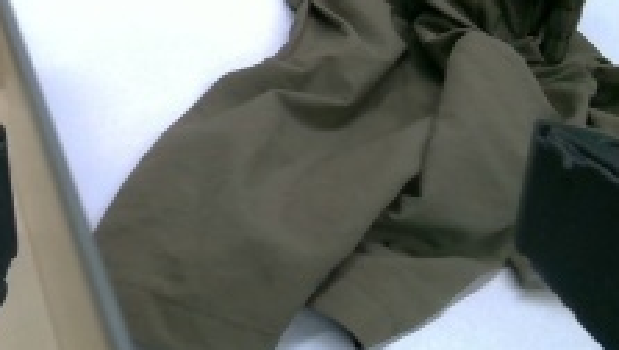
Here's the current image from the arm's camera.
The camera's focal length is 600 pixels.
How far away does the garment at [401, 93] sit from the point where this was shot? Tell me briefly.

The depth of the garment at [401, 93] is 37.0 cm.

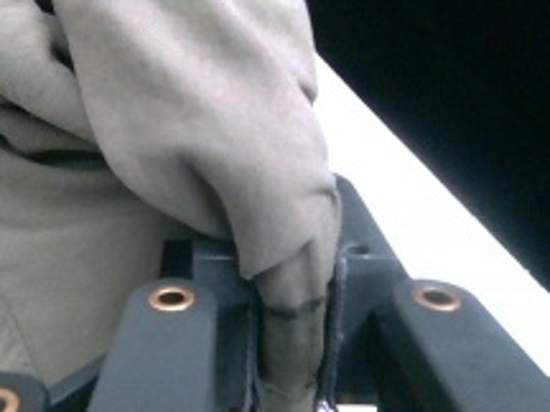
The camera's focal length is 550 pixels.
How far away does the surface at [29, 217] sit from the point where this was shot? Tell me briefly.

The depth of the surface at [29, 217] is 11.4 cm.

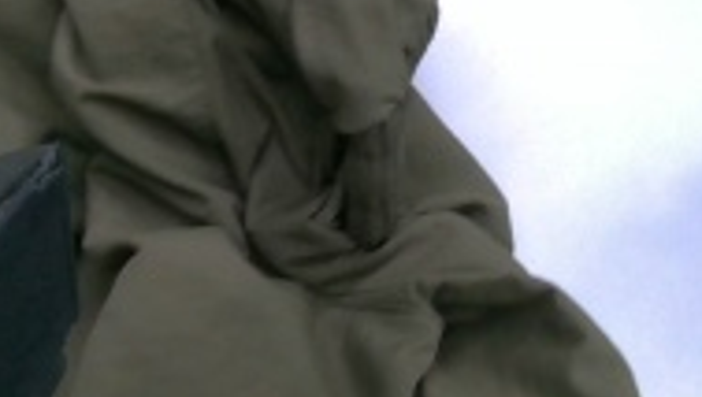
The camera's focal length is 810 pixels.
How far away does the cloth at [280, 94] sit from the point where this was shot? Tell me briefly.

The depth of the cloth at [280, 94] is 22.6 cm.

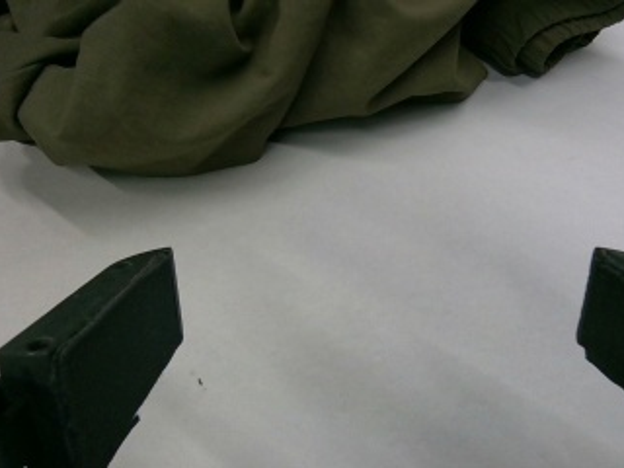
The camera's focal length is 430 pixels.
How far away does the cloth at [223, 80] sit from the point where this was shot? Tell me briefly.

The depth of the cloth at [223, 80] is 16.2 cm.

